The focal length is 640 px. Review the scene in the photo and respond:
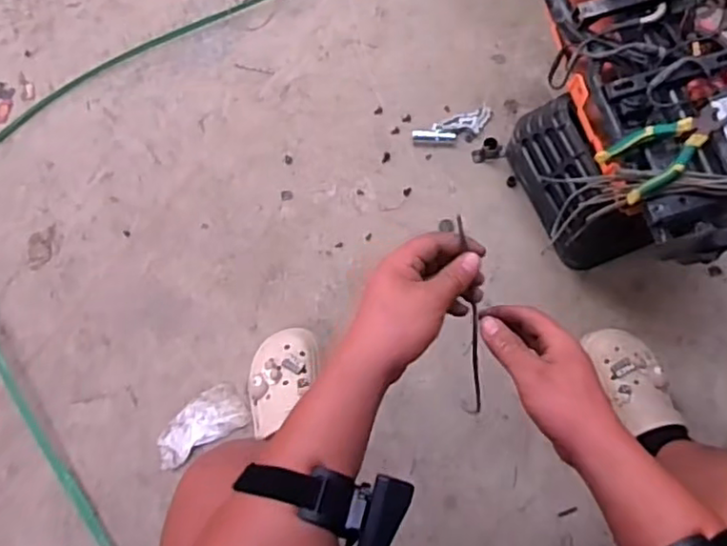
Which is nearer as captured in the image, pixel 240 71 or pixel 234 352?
pixel 234 352

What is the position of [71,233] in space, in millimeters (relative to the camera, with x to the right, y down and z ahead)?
(-516, -71, 1159)

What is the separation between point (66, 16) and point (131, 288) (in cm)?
59.9

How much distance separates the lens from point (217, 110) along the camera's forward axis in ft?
4.035

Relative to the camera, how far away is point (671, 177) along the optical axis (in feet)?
2.601

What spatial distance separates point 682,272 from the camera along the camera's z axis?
42.71 inches

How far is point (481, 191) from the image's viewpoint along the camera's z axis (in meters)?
1.155

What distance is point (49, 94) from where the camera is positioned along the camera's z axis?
124.5cm

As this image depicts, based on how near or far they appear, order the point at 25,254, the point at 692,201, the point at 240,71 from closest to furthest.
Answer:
the point at 692,201
the point at 25,254
the point at 240,71

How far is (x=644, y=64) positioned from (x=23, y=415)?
1.082 metres

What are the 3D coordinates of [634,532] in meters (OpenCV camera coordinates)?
(0.188, 0.179, 0.449)

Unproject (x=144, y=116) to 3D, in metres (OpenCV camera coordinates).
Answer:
(-0.415, -0.298, 1.225)

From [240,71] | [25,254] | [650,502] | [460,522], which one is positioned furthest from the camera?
[240,71]

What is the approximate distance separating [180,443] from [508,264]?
2.039 feet

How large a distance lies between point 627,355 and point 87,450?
0.858 meters

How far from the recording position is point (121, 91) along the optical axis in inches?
49.03

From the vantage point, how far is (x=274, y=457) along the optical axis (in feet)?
1.544

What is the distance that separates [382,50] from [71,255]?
0.686 m

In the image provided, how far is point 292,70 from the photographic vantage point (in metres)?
1.249

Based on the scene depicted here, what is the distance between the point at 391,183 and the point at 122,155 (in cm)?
49.7

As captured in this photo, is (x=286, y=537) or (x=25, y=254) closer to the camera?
(x=286, y=537)

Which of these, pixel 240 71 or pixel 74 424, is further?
pixel 240 71

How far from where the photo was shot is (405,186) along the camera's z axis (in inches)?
45.93
